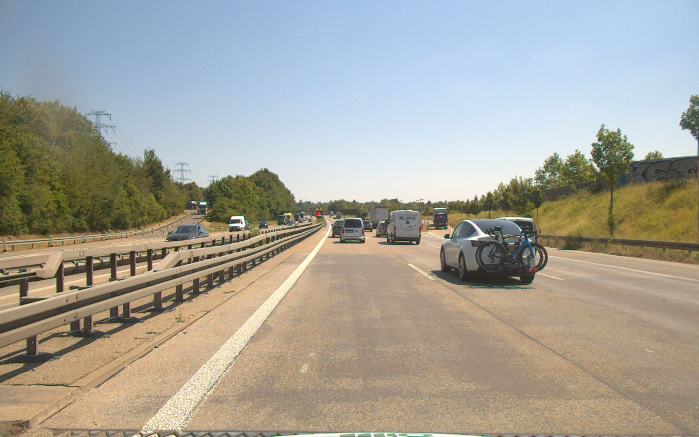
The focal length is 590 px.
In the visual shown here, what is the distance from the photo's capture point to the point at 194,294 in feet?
40.5

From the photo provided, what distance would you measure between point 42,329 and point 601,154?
38.6 m

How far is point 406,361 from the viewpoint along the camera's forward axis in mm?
6432

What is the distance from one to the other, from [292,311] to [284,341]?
2.42 metres

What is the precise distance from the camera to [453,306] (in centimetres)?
1060

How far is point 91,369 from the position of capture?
18.7ft

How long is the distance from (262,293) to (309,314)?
3.25m

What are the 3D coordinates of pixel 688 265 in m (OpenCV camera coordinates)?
(12.10, 1.75, 21.32)

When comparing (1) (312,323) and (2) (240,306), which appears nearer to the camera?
(1) (312,323)

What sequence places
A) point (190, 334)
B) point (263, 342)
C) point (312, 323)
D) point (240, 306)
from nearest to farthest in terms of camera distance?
point (263, 342), point (190, 334), point (312, 323), point (240, 306)

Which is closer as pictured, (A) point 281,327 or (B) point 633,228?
(A) point 281,327

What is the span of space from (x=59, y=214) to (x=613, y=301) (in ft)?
221

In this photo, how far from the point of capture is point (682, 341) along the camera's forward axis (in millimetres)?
7578

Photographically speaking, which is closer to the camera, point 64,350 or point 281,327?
point 64,350

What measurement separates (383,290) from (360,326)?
4.57m

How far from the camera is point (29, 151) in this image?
65772mm

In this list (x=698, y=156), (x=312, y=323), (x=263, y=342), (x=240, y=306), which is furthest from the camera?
(x=698, y=156)

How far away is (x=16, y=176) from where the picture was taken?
170 ft

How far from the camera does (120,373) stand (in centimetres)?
578

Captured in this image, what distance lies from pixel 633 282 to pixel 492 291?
4727 mm

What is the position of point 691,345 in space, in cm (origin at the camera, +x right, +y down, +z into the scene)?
(419, 154, 732)

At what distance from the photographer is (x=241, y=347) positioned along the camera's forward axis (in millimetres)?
7056

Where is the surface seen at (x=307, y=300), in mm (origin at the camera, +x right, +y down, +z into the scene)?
(-928, 1572, 11392)
